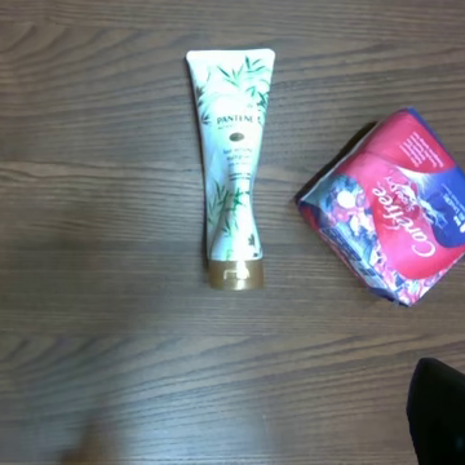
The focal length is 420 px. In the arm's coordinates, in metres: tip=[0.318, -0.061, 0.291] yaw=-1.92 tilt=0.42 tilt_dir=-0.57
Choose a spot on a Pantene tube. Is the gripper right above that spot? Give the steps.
Pantene tube: pixel (229, 72)
Where the gripper would land: (148, 253)
Gap right in the image: about 0.068 m
Gap up in the image: about 0.161 m
Image right, in the arm's axes = (cos(yaw), sin(yaw)) = (cos(-1.92), sin(-1.92)) = (-0.342, -0.940)
Image up, in the arm's axes = (-sin(yaw), cos(yaw)) = (0.940, -0.342)
Move = gap right * image right + gap up * image up = 0.068 * (-0.342, -0.940) + 0.161 * (0.940, -0.342) = (0.128, -0.119) m
Target = tip + move = (0.318, -0.061) + (0.128, -0.119) = (0.446, -0.180) m
Length of the move = sqrt(0.128^2 + (-0.119)^2) = 0.175 m
Lined up (within 0.02 m)? 0.175 >= 0.02, so no
